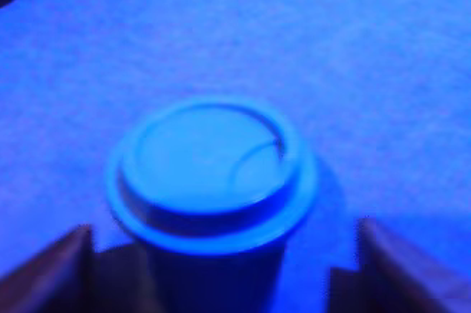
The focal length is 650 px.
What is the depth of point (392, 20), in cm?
21.2
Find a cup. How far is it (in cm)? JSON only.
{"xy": [213, 178], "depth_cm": 10.5}
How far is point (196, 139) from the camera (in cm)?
11.2
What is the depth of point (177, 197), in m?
0.102
